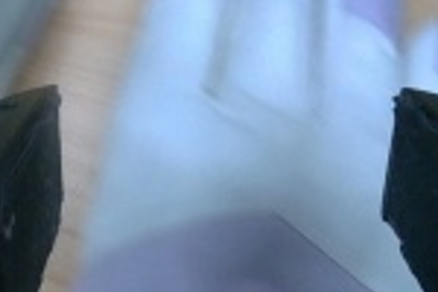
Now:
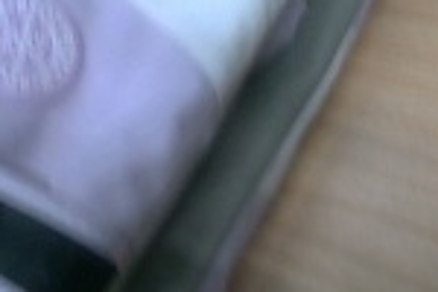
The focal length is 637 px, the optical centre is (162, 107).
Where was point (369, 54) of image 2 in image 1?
[43, 67]
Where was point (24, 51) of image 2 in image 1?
moved
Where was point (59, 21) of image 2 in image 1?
moved
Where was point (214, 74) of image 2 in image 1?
moved
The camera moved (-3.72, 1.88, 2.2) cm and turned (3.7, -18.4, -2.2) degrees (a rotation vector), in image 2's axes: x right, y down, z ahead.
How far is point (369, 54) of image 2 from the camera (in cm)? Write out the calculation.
In image 1: (43, 67)
Lens distortion: small
With the camera's turn undone = (43, 67) rotated by (-3.7, 18.4, 2.2) degrees = (250, 108)
Parallax in x = 250 − 369 = -119 px
Pixels from centre = 250 − 162 = 88 px
Depth = (focal length × move right − pixels from centre × move ahead) / parallax = (637 × (-3.72) − 88 × 2.2) / (-119) = (-2369.64 − 193.6) / (-119) = -2563.24 / (-119) = 21.5 cm
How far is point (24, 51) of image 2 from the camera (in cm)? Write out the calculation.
In image 1: it moved, so can't triangulate
Depth ≈ 16.1 cm
